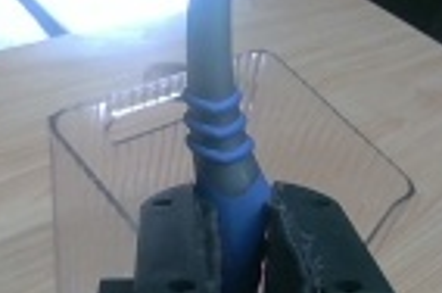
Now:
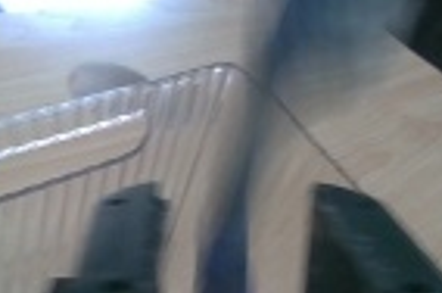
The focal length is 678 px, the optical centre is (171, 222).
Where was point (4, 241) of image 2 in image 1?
[128, 167]
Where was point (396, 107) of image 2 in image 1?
[411, 82]
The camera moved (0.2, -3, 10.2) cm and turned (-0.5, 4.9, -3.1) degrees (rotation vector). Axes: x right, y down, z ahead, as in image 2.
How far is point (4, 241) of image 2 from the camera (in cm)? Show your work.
In image 1: (128, 167)
Lens distortion: small
Corrected for the turn = (128, 167) rotated by (0.5, -4.9, 3.1) degrees = (73, 157)
Parallax in y = 157 - 241 = -84 px
Pixels from centre = 157 - 222 = -65 px
Depth = (focal length * move down - pixels from centre * move ahead) / parallax = (678 * (-3) - (-65) * 10.2) / (-84) = (-2034 - (-663)) / (-84) = -1371 / (-84) = 16.3 cm
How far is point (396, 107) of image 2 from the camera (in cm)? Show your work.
In image 1: (411, 82)
Lens distortion: small
Corrected for the turn = (411, 82) rotated by (0.5, -4.9, 3.1) degrees = (355, 91)
Parallax in x = 355 - 396 = -41 px
Pixels from centre = 355 - 171 = 184 px
Depth = (focal length * move right - pixels from centre * move ahead) / parallax = (678 * 0.2 - 184 * 10.2) / (-41) = (135.6 - 1876.8) / (-41) = -1741.2 / (-41) = 42.5 cm
